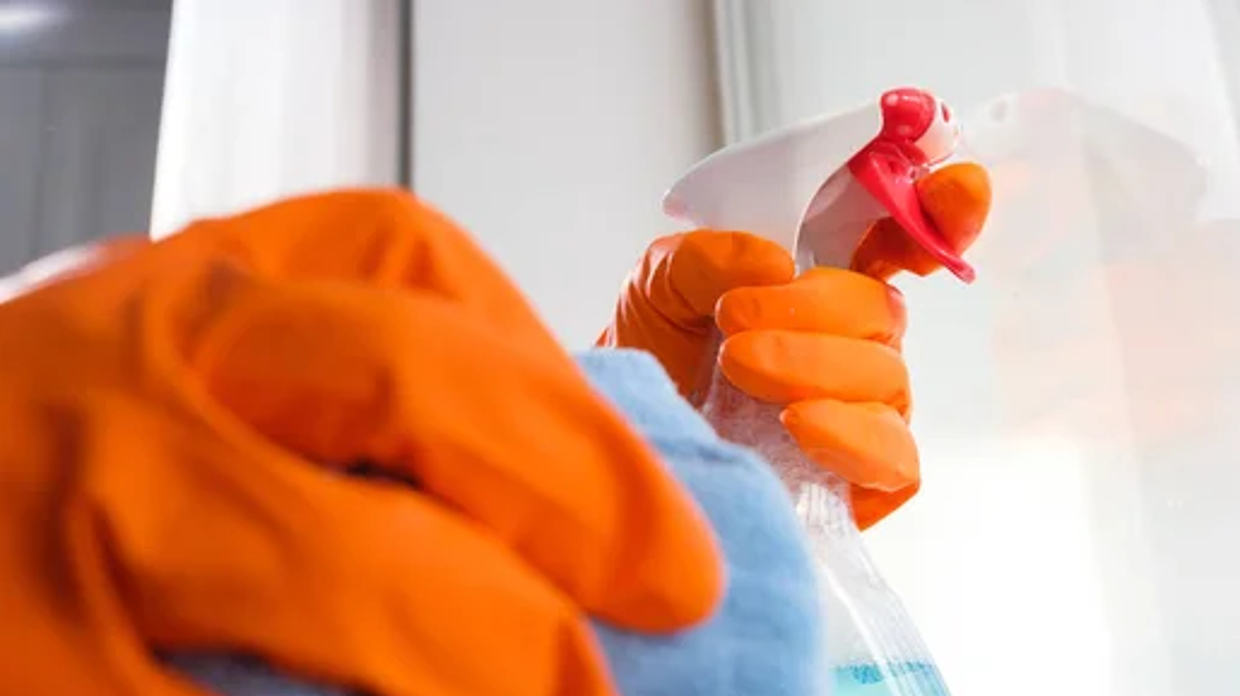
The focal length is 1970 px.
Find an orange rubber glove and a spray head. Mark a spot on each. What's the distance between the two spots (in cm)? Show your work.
Orange rubber glove: pixel (805, 333), depth ~ 61.8 cm
Spray head: pixel (829, 181), depth ~ 65.2 cm
Gap in the image plane ~ 5.4 cm
Depth gap = 65.2 - 61.8 = 3.4 cm
Straight-line distance = sqrt(gap in the image plane**2 + depth gap**2) = sqrt(5.4**2 + 3.4**2) = 6.4 cm
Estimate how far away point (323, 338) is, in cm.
40.4
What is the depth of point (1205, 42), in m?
0.769
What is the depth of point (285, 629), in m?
0.390
